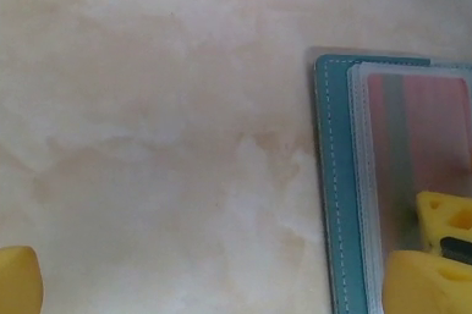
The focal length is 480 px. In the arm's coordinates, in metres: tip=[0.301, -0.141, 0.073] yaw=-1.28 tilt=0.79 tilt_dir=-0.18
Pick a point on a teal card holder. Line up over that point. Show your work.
Teal card holder: pixel (412, 155)
Where the gripper would land: (130, 251)
Error right in the image: about 0.106 m
Error up in the image: about 0.034 m
Image right, in the arm's axes = (cos(yaw), sin(yaw)) = (cos(-1.28), sin(-1.28)) = (0.287, -0.958)
Image up, in the arm's axes = (-sin(yaw), cos(yaw)) = (0.958, 0.287)
Move = error right * image right + error up * image up = 0.106 * (0.287, -0.958) + 0.034 * (0.958, 0.287) = (0.063, -0.092) m
Goal = tip + move = (0.301, -0.141) + (0.063, -0.092) = (0.364, -0.233) m
Length of the move = sqrt(0.063^2 + (-0.092)^2) = 0.112 m
Already lined up (within 0.02 m)? 0.112 >= 0.02, so no
